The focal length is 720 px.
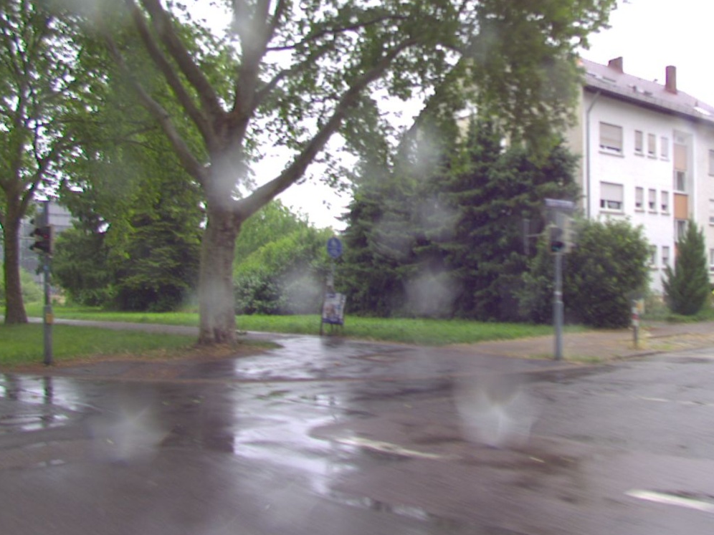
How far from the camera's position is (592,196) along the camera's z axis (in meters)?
32.0

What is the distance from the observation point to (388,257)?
32786 millimetres

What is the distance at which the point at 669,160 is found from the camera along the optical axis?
35981 millimetres

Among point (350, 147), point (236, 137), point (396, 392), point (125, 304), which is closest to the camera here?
point (396, 392)

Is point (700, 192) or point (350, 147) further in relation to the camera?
point (700, 192)

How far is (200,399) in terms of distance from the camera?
1637 cm

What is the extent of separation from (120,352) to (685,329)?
19.3m

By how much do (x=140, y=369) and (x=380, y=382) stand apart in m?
5.12

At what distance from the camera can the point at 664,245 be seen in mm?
35525

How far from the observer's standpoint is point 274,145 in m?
23.1

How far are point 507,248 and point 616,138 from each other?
390 inches

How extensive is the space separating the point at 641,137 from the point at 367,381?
27.3 m

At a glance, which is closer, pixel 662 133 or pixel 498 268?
pixel 498 268

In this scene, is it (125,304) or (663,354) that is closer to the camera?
(663,354)

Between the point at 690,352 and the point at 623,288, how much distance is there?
6.28m

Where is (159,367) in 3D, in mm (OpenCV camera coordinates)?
(-4009, 1987, 15092)

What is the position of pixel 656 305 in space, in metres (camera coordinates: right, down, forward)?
(14.06, 1.72, 32.39)

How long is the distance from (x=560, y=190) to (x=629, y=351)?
39.5ft

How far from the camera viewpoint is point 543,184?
1108 inches

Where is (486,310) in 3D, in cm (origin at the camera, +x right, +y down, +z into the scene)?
(523, 168, 2848)

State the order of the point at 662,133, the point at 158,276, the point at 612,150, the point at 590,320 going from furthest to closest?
the point at 158,276 > the point at 662,133 > the point at 612,150 > the point at 590,320

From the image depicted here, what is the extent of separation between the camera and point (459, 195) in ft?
103

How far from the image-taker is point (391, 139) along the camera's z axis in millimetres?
21275
